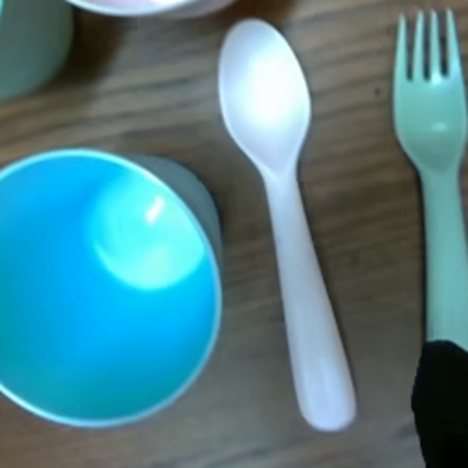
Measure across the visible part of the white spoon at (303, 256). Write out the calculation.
Actual span ≈ 16.0 cm
Edge pixels: (245, 20), (346, 426)
Apparent span = √((346 - 245)² + (426 - 20)²) = 418 px
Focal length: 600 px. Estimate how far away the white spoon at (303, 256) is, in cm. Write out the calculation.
Distance = focal length × actual span / apparent span = 600 × 16.0 / 418 = 23.0 cm
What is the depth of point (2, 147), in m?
0.248
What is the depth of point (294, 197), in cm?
22.3
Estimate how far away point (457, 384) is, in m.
0.079
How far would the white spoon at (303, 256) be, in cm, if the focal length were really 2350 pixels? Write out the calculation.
Distance = focal length × actual span / apparent span = 2350 × 16.0 / 418 = 90.0 cm
